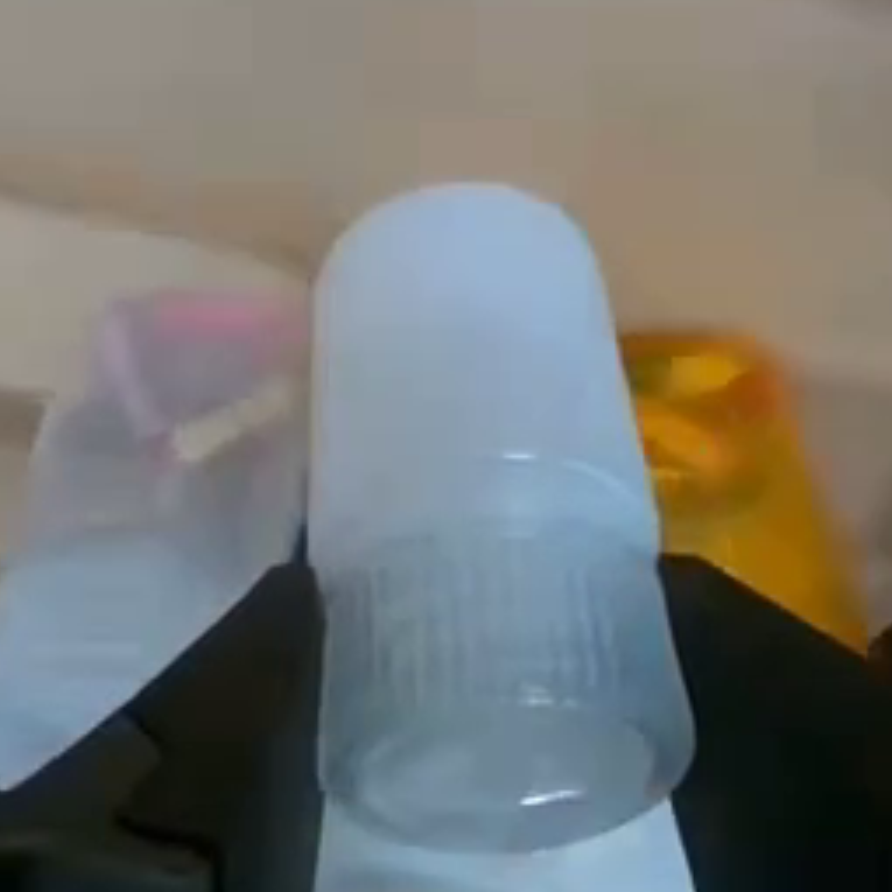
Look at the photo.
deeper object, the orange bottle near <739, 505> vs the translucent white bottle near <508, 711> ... orange bottle
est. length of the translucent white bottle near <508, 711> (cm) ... 7.0
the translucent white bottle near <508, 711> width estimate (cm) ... 3.3
